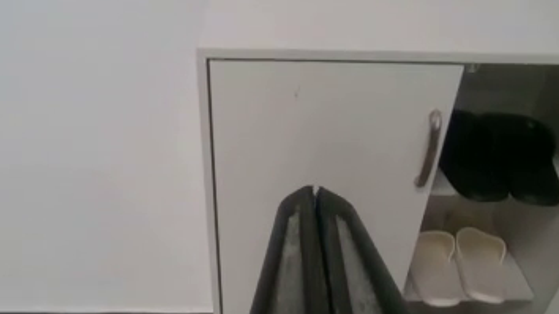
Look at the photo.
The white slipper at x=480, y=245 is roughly 7.7 centimetres across.
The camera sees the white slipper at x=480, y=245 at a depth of 92.0 centimetres.
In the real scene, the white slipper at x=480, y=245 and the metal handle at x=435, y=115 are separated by 44.7 centimetres, point to point.
